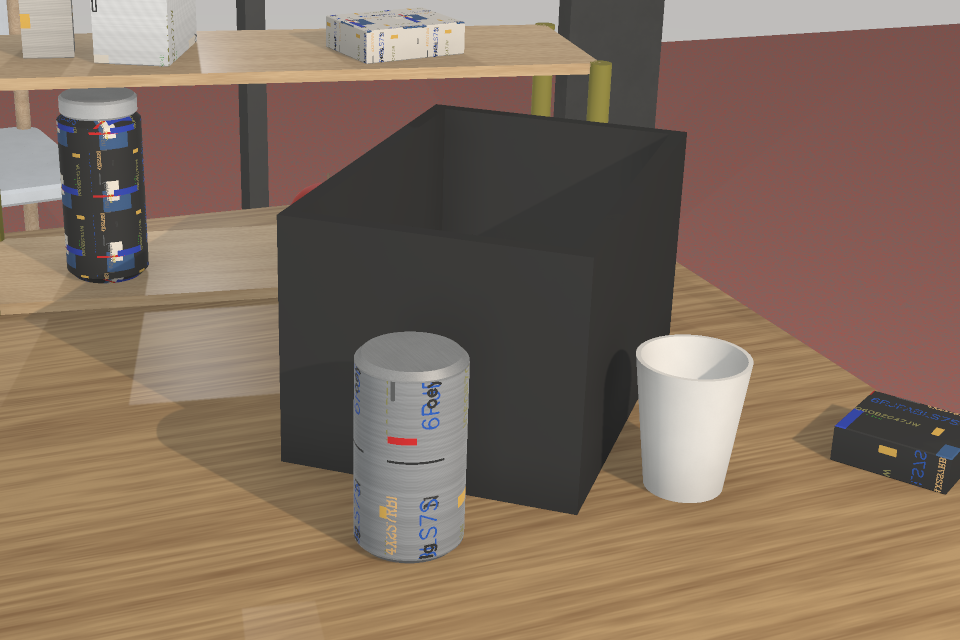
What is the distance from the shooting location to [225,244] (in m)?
1.358

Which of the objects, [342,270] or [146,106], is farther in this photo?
[146,106]

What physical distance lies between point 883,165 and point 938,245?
0.742m

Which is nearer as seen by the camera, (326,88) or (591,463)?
(591,463)

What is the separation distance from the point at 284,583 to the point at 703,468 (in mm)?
272

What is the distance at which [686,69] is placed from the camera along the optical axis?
582.3 cm

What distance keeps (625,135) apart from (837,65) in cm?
506.8

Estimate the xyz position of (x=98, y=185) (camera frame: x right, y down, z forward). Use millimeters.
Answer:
(-306, -108, 1221)

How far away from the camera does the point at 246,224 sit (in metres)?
1.438

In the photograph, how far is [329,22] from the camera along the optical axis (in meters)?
1.270

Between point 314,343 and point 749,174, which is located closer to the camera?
point 314,343

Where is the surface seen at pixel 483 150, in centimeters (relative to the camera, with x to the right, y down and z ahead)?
(0.3, -13.2, 119.0)

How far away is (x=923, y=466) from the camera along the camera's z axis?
98.8 centimetres

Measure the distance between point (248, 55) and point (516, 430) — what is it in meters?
0.469

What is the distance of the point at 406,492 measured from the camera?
86.4cm

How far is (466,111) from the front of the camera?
1183mm

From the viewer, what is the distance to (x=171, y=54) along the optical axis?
3.944 ft
